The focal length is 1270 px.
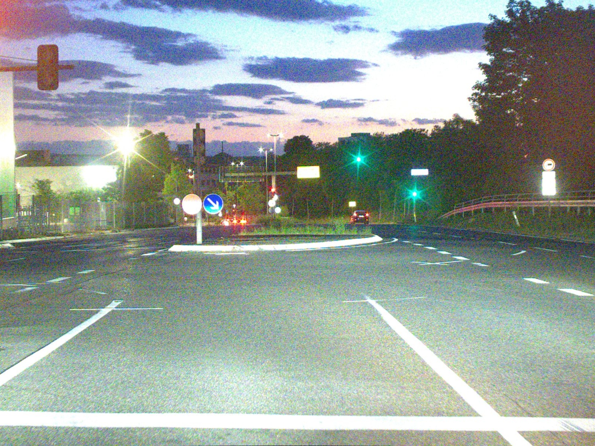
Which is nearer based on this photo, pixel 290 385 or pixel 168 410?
pixel 168 410

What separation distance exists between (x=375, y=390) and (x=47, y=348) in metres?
4.05

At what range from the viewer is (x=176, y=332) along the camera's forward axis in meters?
14.4

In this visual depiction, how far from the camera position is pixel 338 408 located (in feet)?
30.1

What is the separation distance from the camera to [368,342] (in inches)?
533

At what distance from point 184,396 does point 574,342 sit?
5459mm

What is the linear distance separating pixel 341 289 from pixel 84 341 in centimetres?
856

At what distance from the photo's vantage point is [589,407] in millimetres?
9378

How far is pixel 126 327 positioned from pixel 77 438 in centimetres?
682

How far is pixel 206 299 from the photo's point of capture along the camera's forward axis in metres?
19.2

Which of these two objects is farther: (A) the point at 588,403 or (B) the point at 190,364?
(B) the point at 190,364

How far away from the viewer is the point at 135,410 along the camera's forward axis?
29.2 feet

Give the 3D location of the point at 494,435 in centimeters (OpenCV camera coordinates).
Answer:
(126, 136, 819)

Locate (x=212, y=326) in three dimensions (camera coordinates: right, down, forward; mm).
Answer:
(-1000, 1215, 15023)

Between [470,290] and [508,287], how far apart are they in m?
1.00

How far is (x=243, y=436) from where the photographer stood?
313 inches

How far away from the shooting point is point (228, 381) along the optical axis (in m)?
10.4

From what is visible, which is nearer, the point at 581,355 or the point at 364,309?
the point at 581,355

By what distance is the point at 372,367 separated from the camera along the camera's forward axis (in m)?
11.4

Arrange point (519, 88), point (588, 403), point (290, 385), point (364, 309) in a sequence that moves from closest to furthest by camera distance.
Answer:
point (588, 403), point (290, 385), point (364, 309), point (519, 88)

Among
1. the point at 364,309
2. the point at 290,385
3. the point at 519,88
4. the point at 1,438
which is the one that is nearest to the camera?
the point at 1,438

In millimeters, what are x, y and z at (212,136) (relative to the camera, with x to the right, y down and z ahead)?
(-2547, -2584, 38076)

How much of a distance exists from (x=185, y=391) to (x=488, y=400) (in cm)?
230
